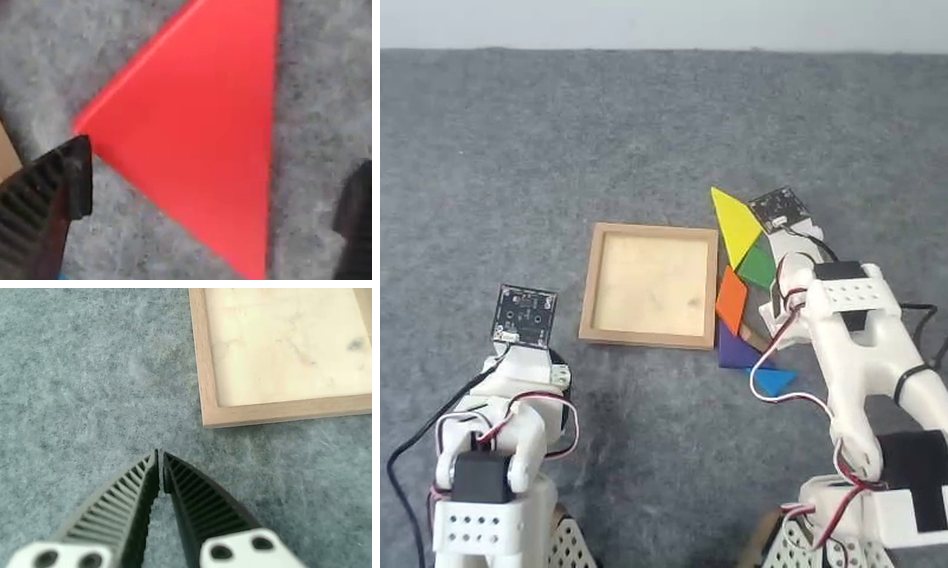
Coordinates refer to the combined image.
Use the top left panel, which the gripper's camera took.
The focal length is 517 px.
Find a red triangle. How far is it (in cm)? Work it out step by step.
Position in the image: (202, 94)
Endpoints: (99, 92), (275, 102)
Size in pixels = sqrt((275 - 99)**2 + (102 - 92)**2) = 176 px
Real size ~ 4.3 cm
Depth = focal length * real size / size in pixels = 517 * 4.3 / 176 = 12.6 cm
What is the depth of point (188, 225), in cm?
13.5
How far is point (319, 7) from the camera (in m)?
0.126
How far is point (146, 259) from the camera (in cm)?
14.3
